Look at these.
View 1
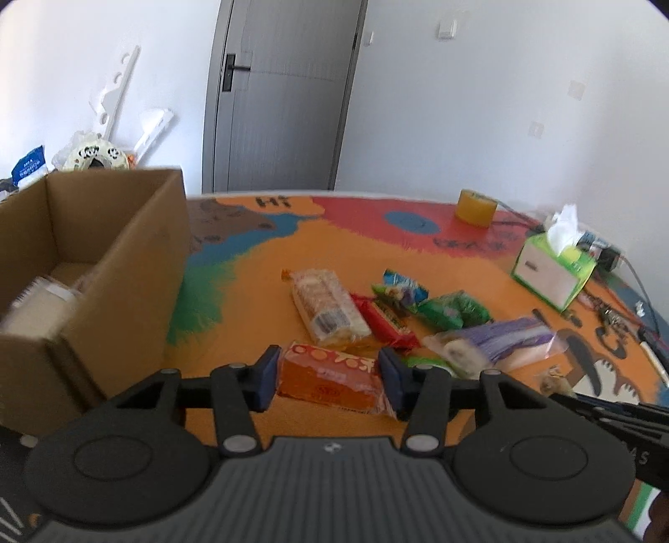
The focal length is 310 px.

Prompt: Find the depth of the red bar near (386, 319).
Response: About 23.5 cm.

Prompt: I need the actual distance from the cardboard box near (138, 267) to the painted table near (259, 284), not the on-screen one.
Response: Around 14.7 cm, point to point.

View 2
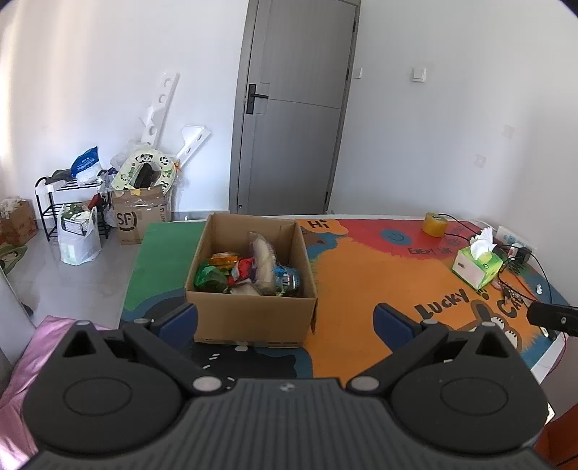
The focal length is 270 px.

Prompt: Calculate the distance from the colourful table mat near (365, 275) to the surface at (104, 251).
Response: The distance is about 181.8 cm.

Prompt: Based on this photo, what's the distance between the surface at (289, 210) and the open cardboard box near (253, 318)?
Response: I get 204.5 cm.

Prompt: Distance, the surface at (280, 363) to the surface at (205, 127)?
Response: approx 177.0 cm

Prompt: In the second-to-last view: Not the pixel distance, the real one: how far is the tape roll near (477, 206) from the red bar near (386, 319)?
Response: Estimated: 41.0 cm.

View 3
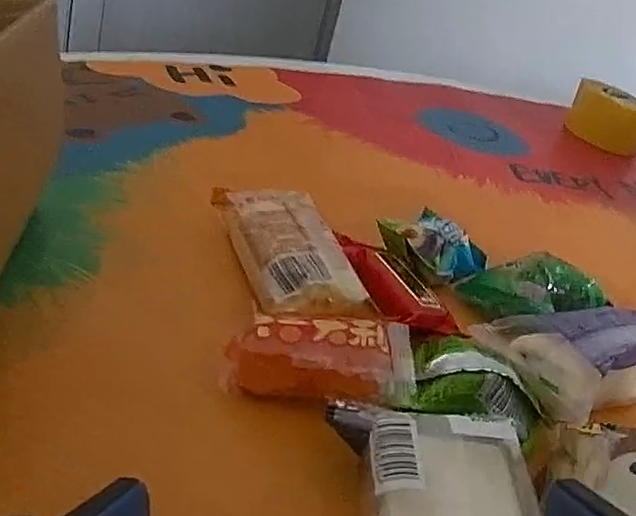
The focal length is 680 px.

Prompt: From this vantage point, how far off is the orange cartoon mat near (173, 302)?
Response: Looks like 27.2 cm.

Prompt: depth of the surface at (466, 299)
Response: The camera is 31.2 cm from the surface at (466, 299).

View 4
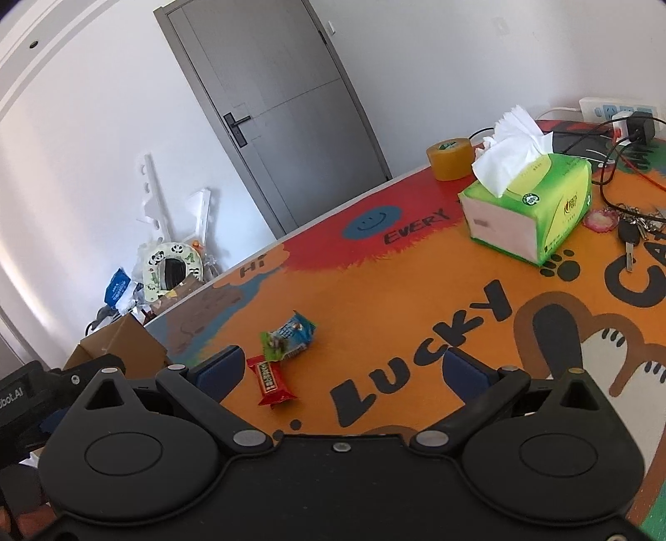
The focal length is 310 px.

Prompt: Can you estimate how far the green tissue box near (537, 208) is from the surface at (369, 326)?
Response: roughly 18.4 cm

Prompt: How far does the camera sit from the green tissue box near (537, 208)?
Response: 21.4 cm or so.

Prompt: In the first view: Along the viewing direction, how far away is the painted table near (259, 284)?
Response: The painted table near (259, 284) sits about 28.0 cm away.

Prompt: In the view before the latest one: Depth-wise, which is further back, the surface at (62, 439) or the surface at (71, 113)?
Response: That would be the surface at (71, 113).

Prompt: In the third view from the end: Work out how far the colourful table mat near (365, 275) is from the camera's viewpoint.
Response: About 52.5 cm.

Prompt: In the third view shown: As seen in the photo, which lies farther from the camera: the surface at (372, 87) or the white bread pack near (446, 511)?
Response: My answer is the surface at (372, 87).

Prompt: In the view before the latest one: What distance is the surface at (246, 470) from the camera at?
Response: Somewhere near 20.7 cm.

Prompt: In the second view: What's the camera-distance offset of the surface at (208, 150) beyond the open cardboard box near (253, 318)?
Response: The surface at (208, 150) sits 153.1 cm further back.

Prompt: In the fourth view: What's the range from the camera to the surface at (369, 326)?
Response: Looks like 28.6 cm.

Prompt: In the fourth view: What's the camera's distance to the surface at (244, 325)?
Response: The depth is 38.2 cm.

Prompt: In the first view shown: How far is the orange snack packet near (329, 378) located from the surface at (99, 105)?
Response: They're about 180.9 cm apart.

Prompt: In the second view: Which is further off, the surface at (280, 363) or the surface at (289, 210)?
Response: That's the surface at (289, 210).

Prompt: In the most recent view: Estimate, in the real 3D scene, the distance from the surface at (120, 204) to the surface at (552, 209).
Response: The distance is about 213.0 cm.

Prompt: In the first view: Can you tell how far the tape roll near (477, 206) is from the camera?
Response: I'd estimate 53.0 cm.

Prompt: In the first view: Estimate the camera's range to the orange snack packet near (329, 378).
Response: About 12.9 cm from the camera.

